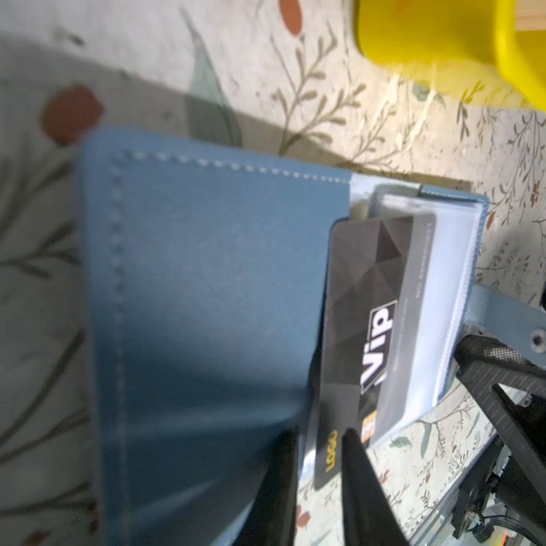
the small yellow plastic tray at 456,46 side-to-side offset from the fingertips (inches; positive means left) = -1.1
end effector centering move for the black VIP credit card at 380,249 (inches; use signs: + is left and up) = -0.8, +2.0
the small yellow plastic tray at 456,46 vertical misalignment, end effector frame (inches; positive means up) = +3.9
